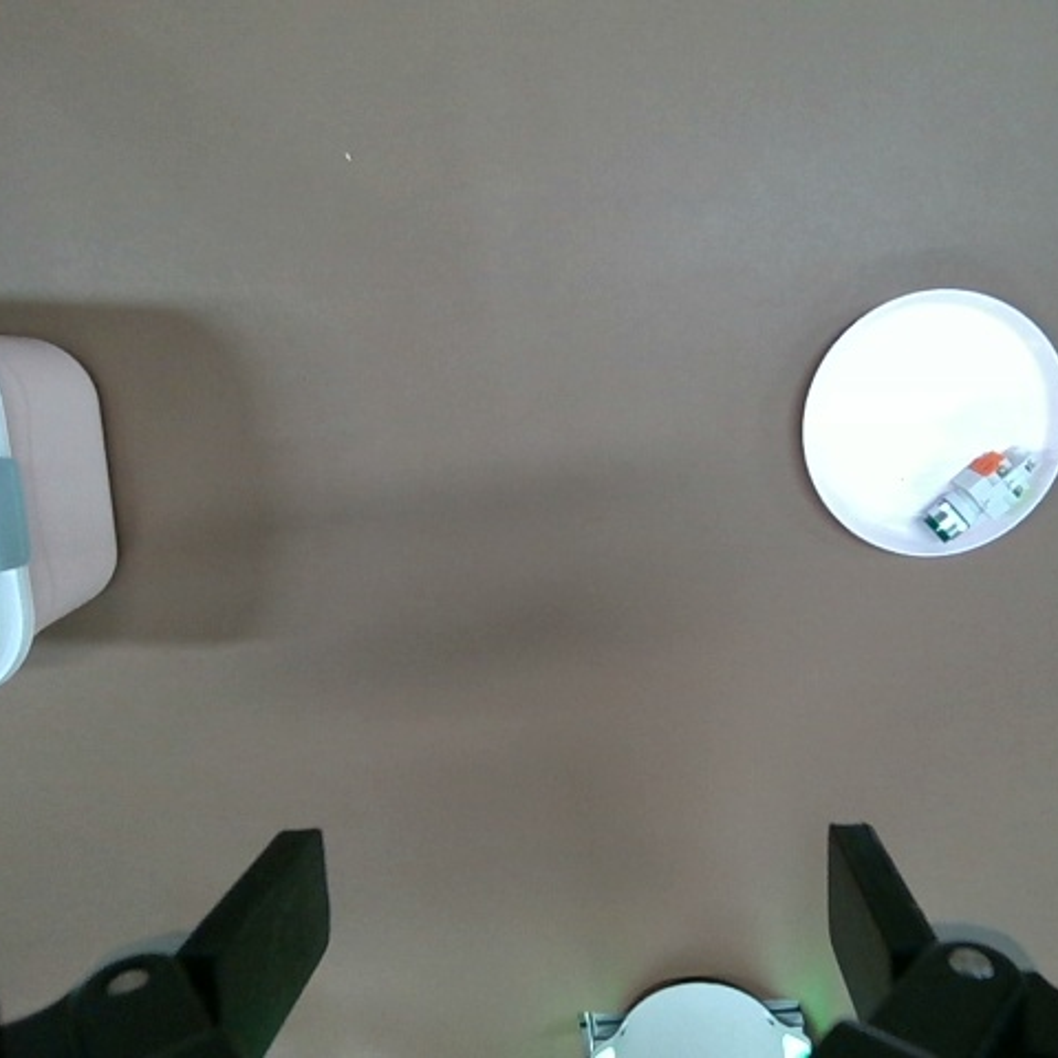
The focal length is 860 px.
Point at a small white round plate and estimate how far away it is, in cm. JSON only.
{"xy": [944, 375], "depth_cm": 59.4}
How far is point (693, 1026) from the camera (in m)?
0.68
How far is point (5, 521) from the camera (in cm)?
48.0
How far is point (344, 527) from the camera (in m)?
0.63
